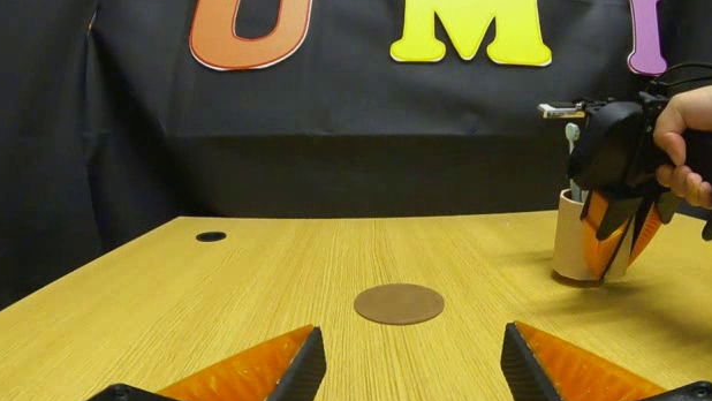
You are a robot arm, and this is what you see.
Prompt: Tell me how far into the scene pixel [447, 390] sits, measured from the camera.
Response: The distance from the camera to pixel [447, 390] is 21.6 centimetres.

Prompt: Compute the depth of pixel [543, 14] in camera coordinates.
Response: From the viewpoint of this photo, pixel [543, 14] is 63.4 centimetres away.

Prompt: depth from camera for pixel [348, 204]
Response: Pixel [348, 204] is at a depth of 70.7 centimetres.

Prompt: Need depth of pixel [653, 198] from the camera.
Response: Relative to the camera, pixel [653, 198] sits at a depth of 26.4 centimetres.

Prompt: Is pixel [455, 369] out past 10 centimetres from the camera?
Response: Yes.

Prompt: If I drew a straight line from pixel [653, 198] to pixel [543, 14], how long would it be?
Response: Pixel [653, 198] and pixel [543, 14] sit about 60.8 centimetres from each other.

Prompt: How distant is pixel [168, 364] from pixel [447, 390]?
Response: Pixel [447, 390] and pixel [168, 364] are 21.1 centimetres apart.

